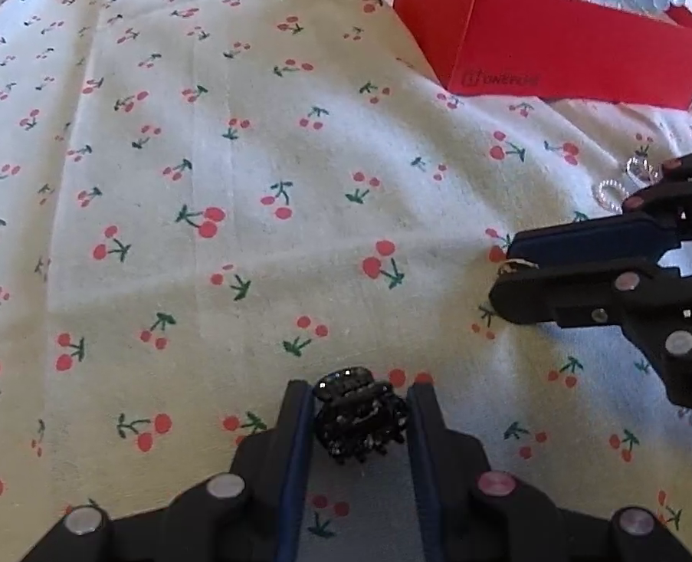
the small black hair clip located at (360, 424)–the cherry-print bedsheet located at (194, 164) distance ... 12.1 cm
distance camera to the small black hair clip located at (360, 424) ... 11.3 cm
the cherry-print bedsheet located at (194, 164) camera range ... 17.6 cm
